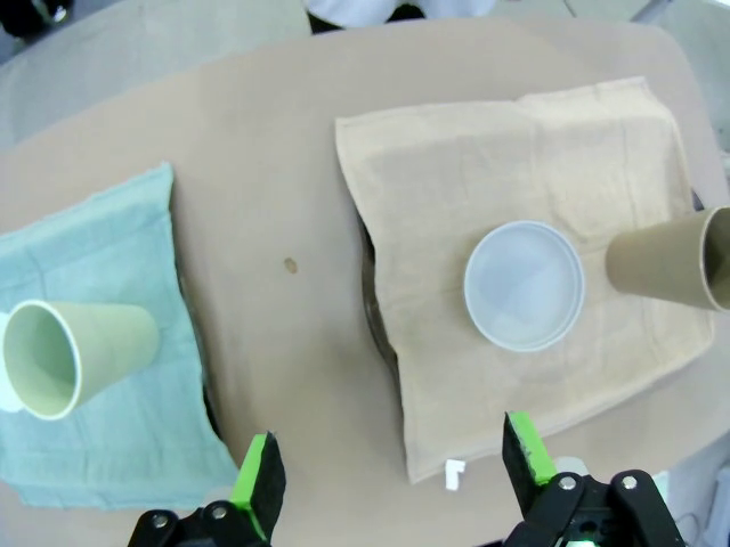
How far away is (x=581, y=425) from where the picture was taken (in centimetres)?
38.7

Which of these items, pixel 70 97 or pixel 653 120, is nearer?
pixel 653 120

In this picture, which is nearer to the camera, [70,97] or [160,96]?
[160,96]

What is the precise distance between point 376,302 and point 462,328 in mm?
84

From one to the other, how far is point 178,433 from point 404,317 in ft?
0.789

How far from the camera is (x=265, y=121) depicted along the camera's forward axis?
37.9 centimetres

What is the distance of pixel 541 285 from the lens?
0.366m

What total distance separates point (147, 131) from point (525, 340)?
42.0 cm

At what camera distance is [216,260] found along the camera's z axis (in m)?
0.377

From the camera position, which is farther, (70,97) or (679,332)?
(70,97)

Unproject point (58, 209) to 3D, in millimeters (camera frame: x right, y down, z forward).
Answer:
(-309, -75, 344)

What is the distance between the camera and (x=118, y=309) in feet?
0.984

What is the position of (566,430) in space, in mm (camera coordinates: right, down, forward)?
(222, 158, 386)

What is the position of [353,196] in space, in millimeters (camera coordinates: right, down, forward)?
(-5, -80, 382)

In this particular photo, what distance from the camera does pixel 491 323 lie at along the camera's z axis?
1.208 ft

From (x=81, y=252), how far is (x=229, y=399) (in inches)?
8.10

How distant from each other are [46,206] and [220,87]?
8.83 inches

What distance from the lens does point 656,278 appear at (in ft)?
0.973

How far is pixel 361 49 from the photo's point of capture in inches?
15.40

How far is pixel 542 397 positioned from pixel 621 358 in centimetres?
10.3

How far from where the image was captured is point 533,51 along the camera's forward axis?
1.385ft
